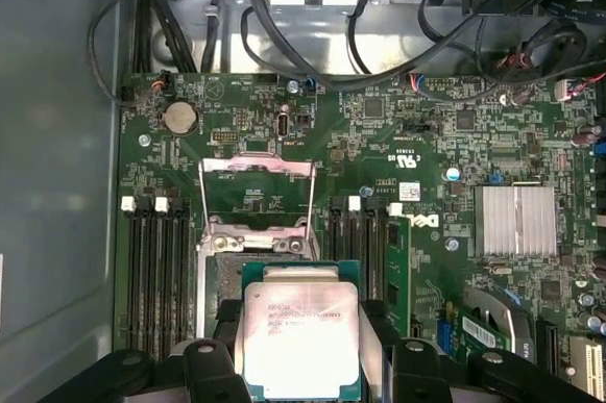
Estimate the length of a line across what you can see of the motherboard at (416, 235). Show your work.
Real size ≈ 30.3 cm
Opposite edges: (117, 226), (602, 242)
Size in pixels = sqrt((602 - 117)^2 + (242 - 226)^2) = 485 px
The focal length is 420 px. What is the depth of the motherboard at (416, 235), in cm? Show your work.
Distance = focal length * real size / size in pixels = 420 * 30.3 / 485 = 26.2 cm
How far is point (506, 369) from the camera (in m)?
0.10
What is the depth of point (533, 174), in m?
0.26
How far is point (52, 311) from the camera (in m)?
0.20
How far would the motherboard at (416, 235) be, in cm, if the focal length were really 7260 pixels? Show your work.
Distance = focal length * real size / size in pixels = 7260 * 30.3 / 485 = 453.6 cm
